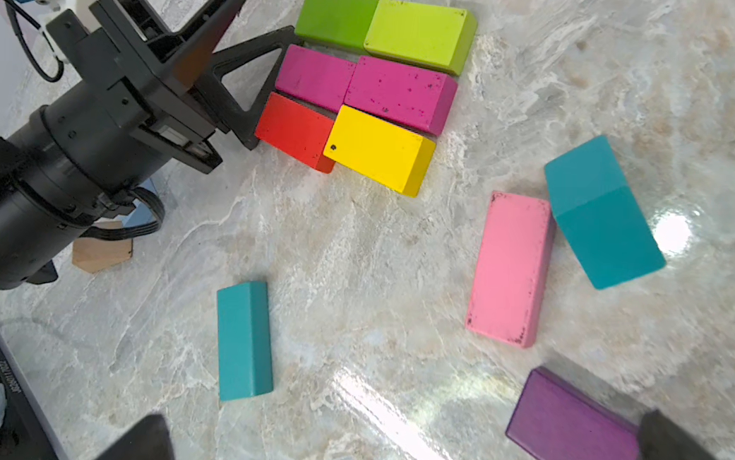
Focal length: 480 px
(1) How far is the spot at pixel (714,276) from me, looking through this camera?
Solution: Around 17.7 cm.
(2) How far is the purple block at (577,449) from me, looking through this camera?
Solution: Around 18.8 cm.
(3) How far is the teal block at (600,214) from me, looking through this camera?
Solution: Around 18.0 cm.
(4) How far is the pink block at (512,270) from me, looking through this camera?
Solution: Around 20.8 cm.
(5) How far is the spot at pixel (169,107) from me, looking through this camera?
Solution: Around 22.3 cm.
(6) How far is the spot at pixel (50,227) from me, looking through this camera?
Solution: Around 25.7 cm.
